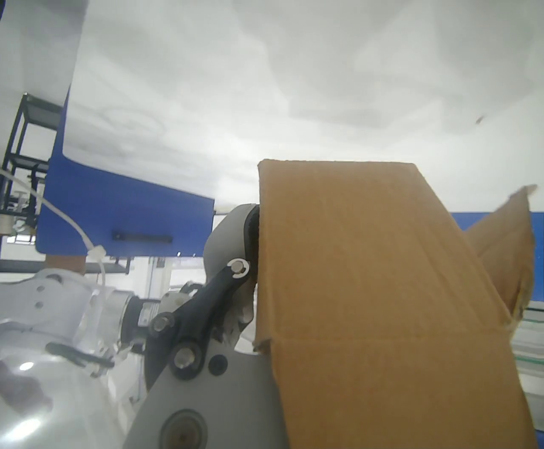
The distance from the camera to the carton at x=374, y=297 is 65 millimeters.
Out of the surface at x=386, y=95 and the surface at x=76, y=305, the one further from the camera is the surface at x=76, y=305.
From the look of it, the surface at x=459, y=111 is 134 millimeters from the camera.
Out of the surface at x=203, y=128 and the surface at x=373, y=265, closest to the camera is the surface at x=373, y=265.
When the surface at x=423, y=65 and the surface at x=377, y=159 are compared by distance to the camera, the closer is the surface at x=423, y=65.
